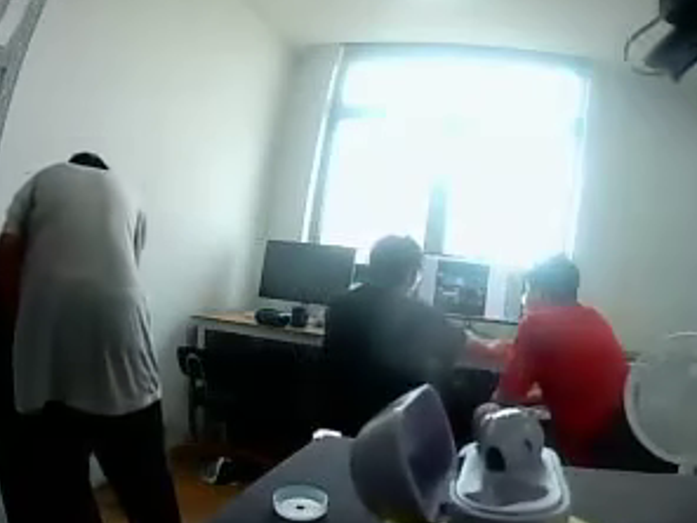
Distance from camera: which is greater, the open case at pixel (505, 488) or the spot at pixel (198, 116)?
The more distant is the spot at pixel (198, 116).

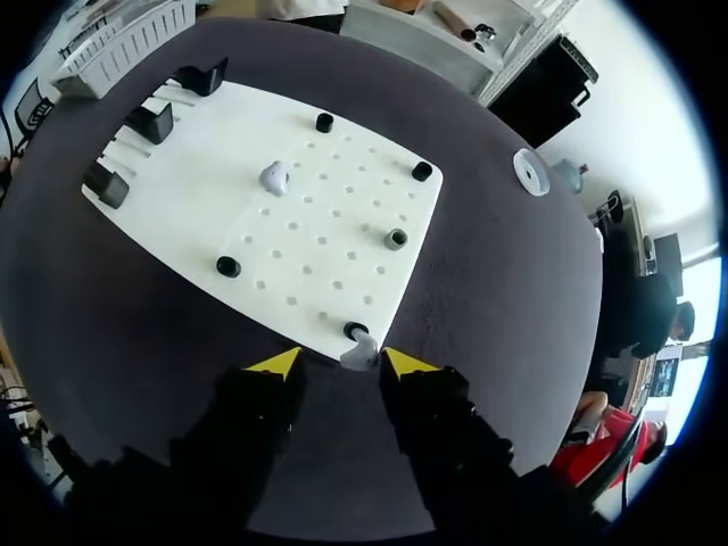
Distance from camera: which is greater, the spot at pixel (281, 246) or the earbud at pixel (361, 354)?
The more distant is the spot at pixel (281, 246).

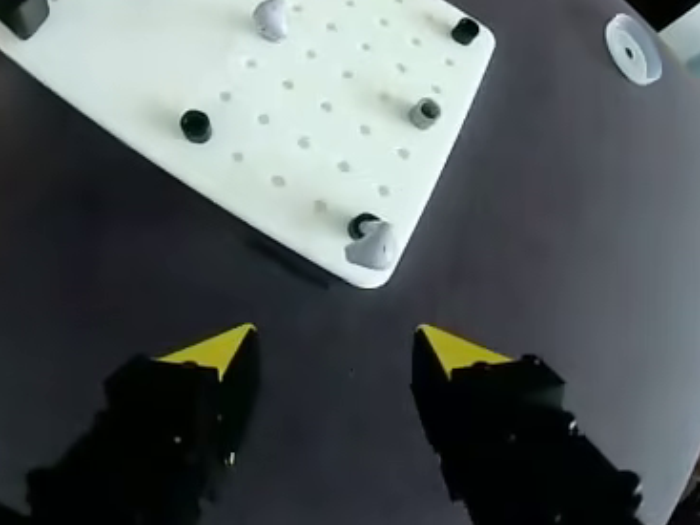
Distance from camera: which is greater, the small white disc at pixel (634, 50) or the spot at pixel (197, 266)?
The more distant is the small white disc at pixel (634, 50).

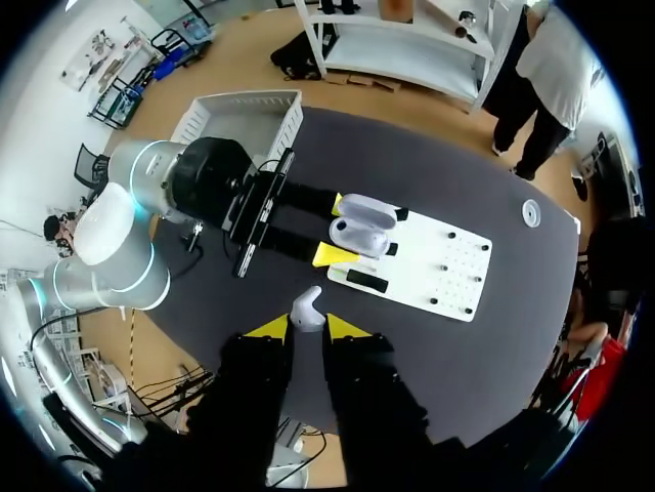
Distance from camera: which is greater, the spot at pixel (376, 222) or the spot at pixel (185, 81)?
The more distant is the spot at pixel (185, 81).

